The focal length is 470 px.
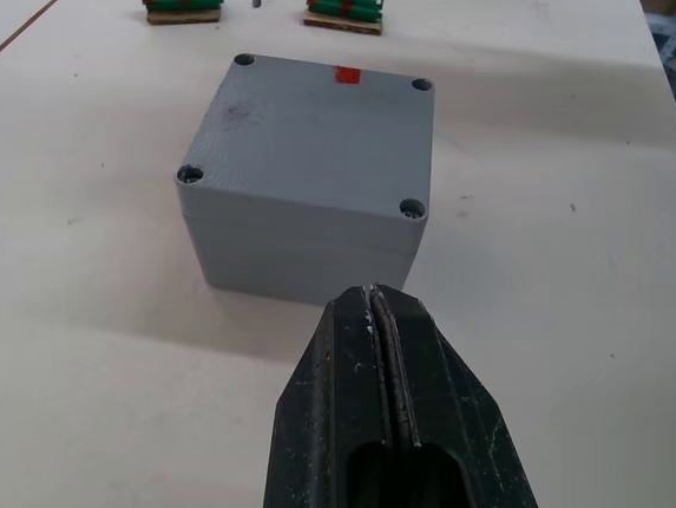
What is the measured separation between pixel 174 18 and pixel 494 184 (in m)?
0.21

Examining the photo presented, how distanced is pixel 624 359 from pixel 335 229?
12.3cm

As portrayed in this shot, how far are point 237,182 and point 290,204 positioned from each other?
0.02 m

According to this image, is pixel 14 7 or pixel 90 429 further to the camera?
pixel 14 7

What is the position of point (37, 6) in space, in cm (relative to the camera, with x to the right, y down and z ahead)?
(-18.9, -15.5, 28.6)

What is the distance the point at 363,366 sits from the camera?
68mm

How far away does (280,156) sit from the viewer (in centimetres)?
14.3

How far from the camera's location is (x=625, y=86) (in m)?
0.29

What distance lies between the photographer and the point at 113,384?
0.501 ft

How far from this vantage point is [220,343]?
6.48 inches

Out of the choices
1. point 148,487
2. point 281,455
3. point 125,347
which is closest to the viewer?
point 281,455

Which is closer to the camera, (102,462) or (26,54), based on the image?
(102,462)

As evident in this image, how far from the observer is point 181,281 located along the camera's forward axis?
0.18 meters

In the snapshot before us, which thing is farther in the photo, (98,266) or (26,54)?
(26,54)

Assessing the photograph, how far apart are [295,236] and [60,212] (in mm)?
116

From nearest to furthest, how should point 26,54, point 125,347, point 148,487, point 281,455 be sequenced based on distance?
point 281,455
point 148,487
point 125,347
point 26,54

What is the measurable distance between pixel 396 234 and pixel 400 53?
0.622 ft

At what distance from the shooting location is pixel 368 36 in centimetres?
29.6

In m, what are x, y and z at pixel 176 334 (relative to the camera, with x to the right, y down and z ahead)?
(-0.058, 0.029, 0.165)

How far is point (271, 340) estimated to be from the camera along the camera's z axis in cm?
16.7

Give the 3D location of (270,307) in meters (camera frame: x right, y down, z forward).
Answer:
(-0.025, 0.020, 0.174)

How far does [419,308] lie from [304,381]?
0.075 ft

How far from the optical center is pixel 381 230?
0.14m
